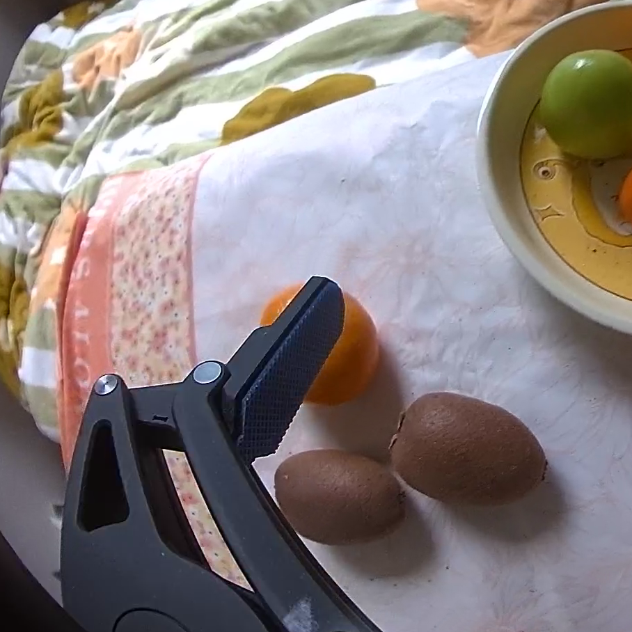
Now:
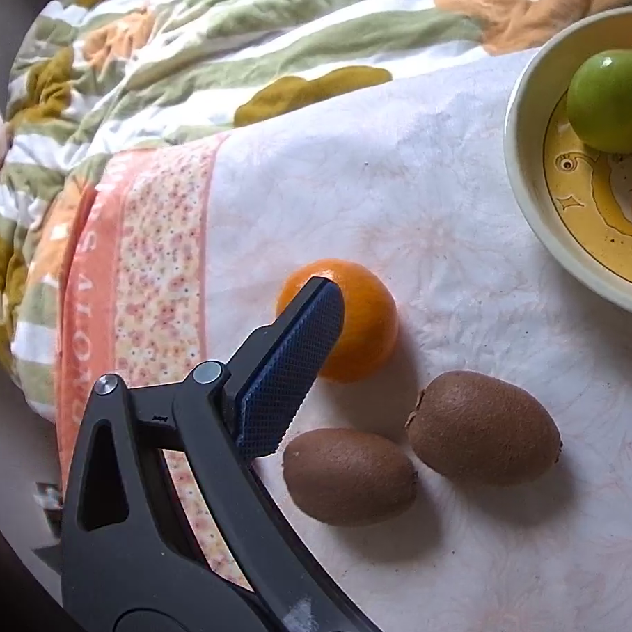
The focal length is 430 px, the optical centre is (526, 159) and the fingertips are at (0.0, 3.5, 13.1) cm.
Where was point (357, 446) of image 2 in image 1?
[344, 468]
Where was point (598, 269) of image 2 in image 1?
[578, 282]
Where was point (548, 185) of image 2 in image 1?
[526, 195]
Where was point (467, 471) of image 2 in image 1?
[449, 493]
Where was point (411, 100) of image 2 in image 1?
[386, 112]
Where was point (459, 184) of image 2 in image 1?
[435, 197]
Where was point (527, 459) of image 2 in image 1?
[509, 480]
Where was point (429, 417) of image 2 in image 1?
[409, 440]
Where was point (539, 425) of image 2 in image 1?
[520, 446]
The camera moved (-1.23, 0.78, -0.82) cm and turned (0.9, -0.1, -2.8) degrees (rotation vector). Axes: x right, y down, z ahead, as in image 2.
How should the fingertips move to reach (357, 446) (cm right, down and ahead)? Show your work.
In image 1: (344, 468)
Lens distortion: too large to triangulate
Depth by eye ≈ 13.9 cm
Right of the camera ≈ -7.1 cm
Down from the camera ≈ 12.0 cm
Offset = (right, down, depth) - fingertips = (-7.1, 12.0, 13.9) - (0.0, 3.5, 13.1) = (-7.1, 8.5, 0.8) cm
Between the fingers? no
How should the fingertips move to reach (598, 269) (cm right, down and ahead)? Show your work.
In image 1: (578, 282)
Lens distortion: small
With the camera's turn undone = (578, 282) rotated by (-0.9, 0.1, 2.8) degrees = (573, 292)
Shift in x = 573 - 598 = -25 px
Pixels from centre = 573 - 526 = 47 px
Depth = (focal length * move right - pixels from centre * move ahead) / shift = (430 * (-1.23) - 47 * (-0.82)) / (-25) = (-528.9 - (-38.54)) / (-25) = -490.36 / (-25) = 19.6 cm
Right of the camera ≈ 3.4 cm
Down from the camera ≈ 5.2 cm
Offset = (right, down, depth) - fingertips = (3.4, 5.2, 19.6) - (0.0, 3.5, 13.1) = (3.4, 1.7, 6.5) cm
Between the fingers? no
